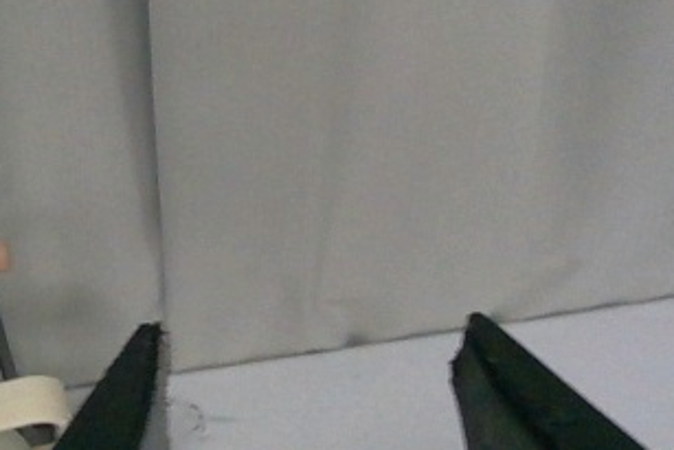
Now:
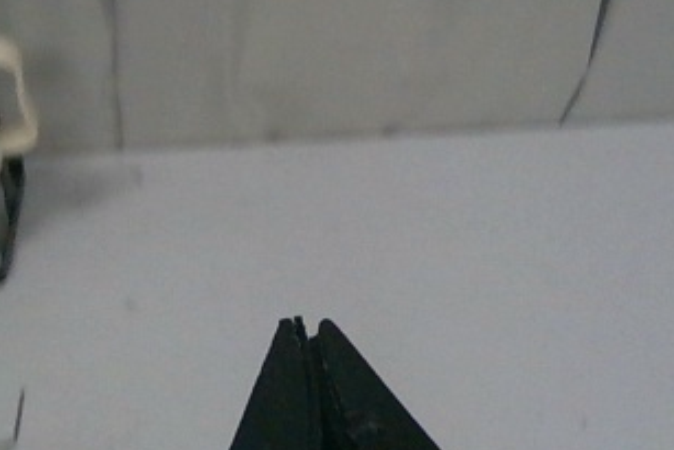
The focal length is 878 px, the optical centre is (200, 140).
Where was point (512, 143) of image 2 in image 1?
[652, 329]
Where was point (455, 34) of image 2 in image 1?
[587, 216]
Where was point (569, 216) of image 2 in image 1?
out of view
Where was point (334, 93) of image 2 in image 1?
[435, 292]
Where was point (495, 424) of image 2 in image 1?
out of view
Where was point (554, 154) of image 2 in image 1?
out of view
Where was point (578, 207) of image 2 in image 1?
out of view
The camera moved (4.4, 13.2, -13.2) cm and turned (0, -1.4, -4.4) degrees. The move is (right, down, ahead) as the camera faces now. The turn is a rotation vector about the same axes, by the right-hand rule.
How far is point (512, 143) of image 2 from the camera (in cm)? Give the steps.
Same point in image 1: (652, 329)
Lens distortion: small
Without the rotation = (652, 329) rotated by (0, 1.4, 4.4) degrees = (663, 367)
Parallax in y = 367 - 143 = 224 px
Pixels from centre = 367 - 140 = 227 px
Depth = (focal length * move down - pixels from centre * move ahead) / parallax = (878 * 13.2 - 227 * (-13.2)) / 224 = (11589.6 - (-2996.4)) / 224 = 14586 / 224 = 65.1 cm
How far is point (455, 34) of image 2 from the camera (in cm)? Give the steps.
Same point in image 1: (587, 216)
Lens distortion: small
Without the rotation = (587, 216) rotated by (0, 1.4, 4.4) degrees = (606, 247)
Parallax in y = 247 - 34 = 213 px
Pixels from centre = 247 - 140 = 107 px
Depth = (focal length * move down - pixels from centre * move ahead) / parallax = (878 * 13.2 - 107 * (-13.2)) / 213 = (11589.6 - (-1412.4)) / 213 = 13002 / 213 = 61.0 cm
